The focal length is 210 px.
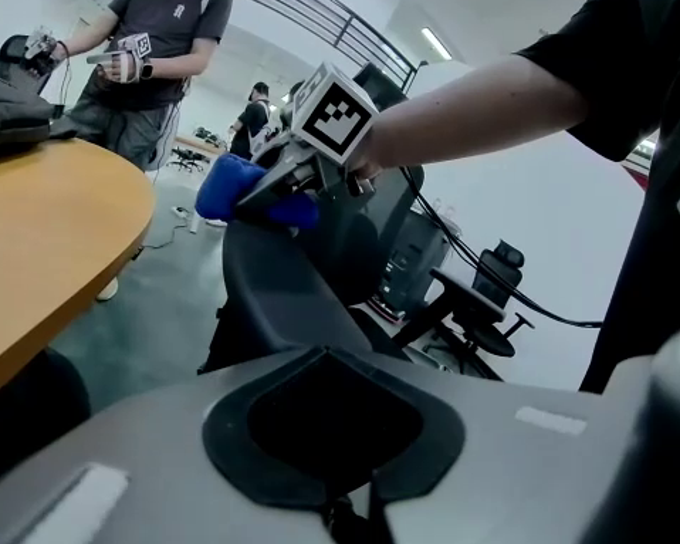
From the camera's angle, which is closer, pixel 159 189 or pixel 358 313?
pixel 358 313

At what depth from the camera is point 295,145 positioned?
212 millimetres

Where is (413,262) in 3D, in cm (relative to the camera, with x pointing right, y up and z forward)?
(65.2, 8.1, 184.7)

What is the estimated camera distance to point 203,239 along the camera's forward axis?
1.681 meters

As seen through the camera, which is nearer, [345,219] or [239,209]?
[239,209]

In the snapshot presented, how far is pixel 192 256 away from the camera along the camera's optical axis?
4.625 ft

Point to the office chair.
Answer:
(270,300)

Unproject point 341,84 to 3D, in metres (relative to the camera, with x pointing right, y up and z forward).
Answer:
(0.004, 0.165, 0.147)

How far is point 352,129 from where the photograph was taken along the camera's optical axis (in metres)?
0.183

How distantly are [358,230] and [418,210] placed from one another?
1431 mm

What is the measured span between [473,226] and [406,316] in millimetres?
1172

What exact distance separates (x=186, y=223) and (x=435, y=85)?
13.143 feet

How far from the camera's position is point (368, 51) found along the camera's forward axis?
245.2 centimetres

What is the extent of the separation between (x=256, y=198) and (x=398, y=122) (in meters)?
0.181

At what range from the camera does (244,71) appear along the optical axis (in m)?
2.703

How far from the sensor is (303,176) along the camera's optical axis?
22.3cm

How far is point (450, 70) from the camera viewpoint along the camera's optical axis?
232.0 centimetres

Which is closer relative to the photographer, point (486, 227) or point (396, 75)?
point (486, 227)
